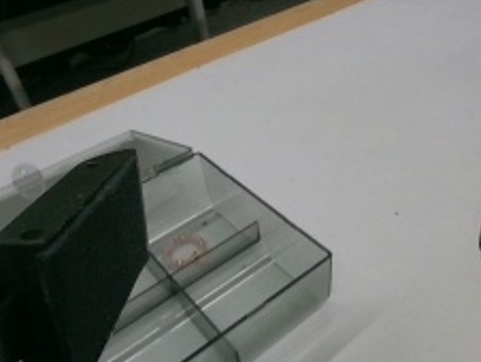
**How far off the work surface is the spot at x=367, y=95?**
Approximately 0.0 centimeters.

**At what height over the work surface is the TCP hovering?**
Approximately 14.8 centimeters.

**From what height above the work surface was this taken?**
Approximately 21.5 centimeters.

